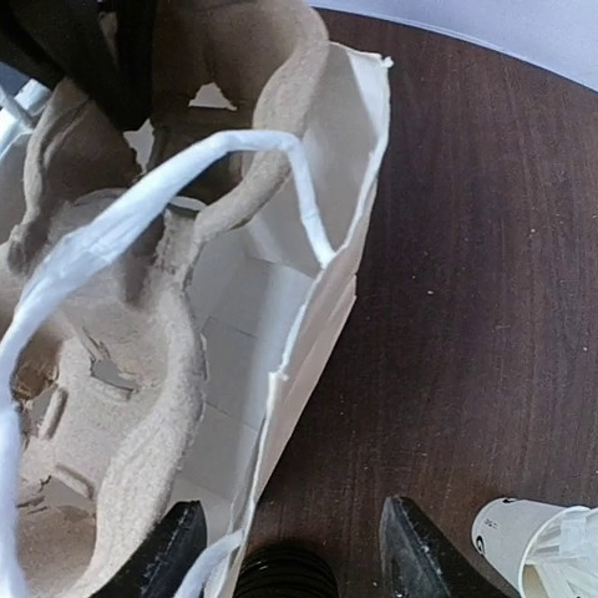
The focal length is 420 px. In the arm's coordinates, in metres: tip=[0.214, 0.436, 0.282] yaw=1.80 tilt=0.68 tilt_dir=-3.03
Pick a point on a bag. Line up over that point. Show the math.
Bag: at (272, 289)
Where the gripper would land: (265, 439)
Gap right in the picture: about 0.006 m
Gap up in the picture: about 0.129 m
Picture right, in the arm's axes = (cos(yaw), sin(yaw)) = (cos(1.80), sin(1.80)) = (-0.227, 0.974)
Picture up, in the arm's axes = (-sin(yaw), cos(yaw)) = (-0.974, -0.227)
Move = gap right * picture right + gap up * picture up = 0.006 * (-0.227, 0.974) + 0.129 * (-0.974, -0.227) = (-0.127, -0.023) m
Goal = tip + move = (0.214, 0.436) + (-0.127, -0.023) = (0.087, 0.413) m
Distance to move = sqrt((-0.127)^2 + (-0.023)^2) = 0.129 m
Lined up already (within 0.02 m)? 0.129 >= 0.02, so no
